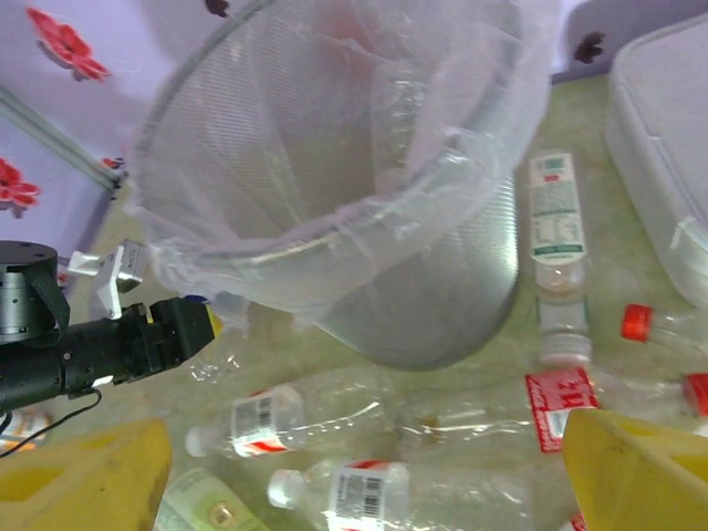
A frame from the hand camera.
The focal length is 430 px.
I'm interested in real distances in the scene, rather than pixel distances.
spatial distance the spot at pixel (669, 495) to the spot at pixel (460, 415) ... 35 centimeters
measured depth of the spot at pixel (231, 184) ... 37 centimeters
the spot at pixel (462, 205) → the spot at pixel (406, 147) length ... 18 centimeters
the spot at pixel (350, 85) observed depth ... 39 centimeters
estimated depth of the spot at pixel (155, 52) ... 61 centimeters
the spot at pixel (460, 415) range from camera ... 40 centimeters
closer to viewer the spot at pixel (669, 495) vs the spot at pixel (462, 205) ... the spot at pixel (669, 495)
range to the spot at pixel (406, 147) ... 37 centimeters
